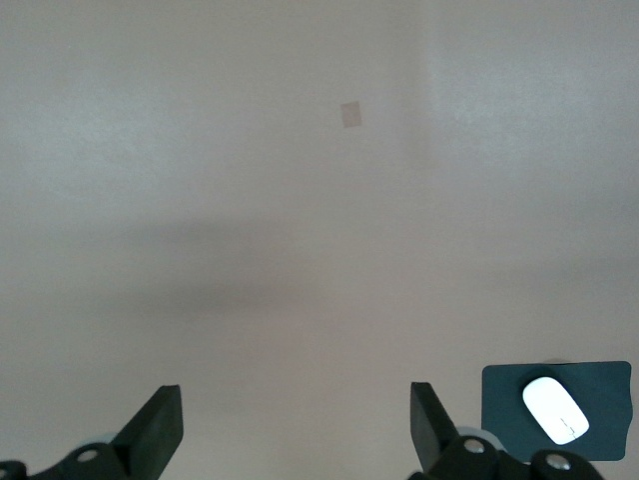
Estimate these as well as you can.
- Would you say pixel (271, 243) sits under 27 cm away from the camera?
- no
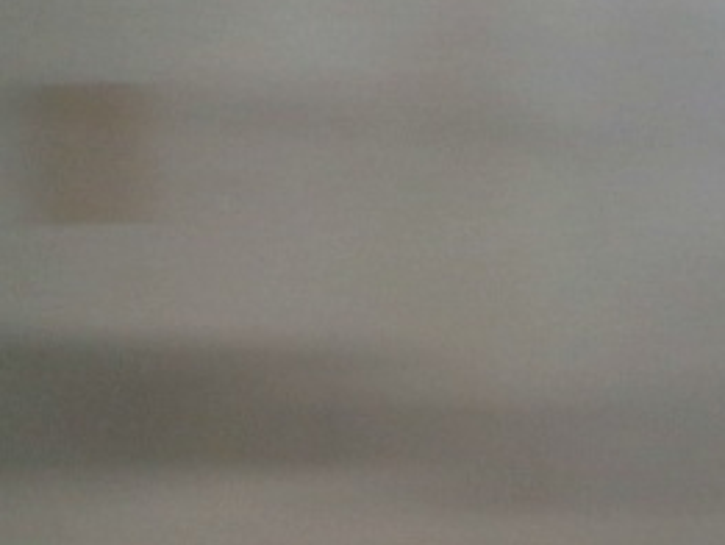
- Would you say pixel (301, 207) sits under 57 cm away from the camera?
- yes
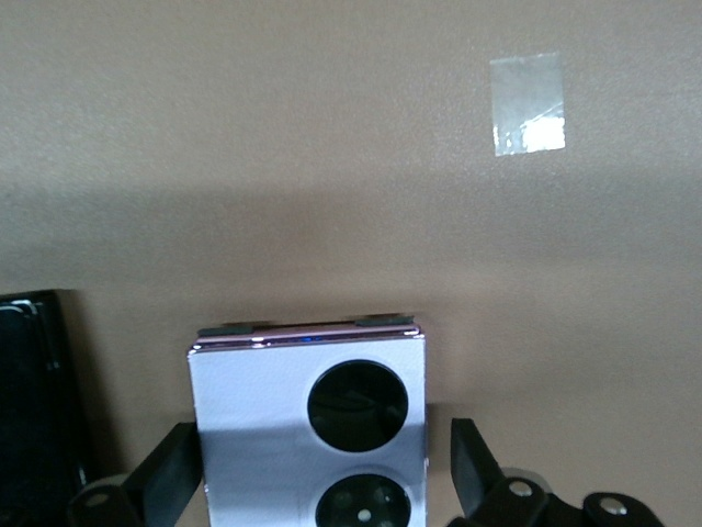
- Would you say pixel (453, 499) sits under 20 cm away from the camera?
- yes
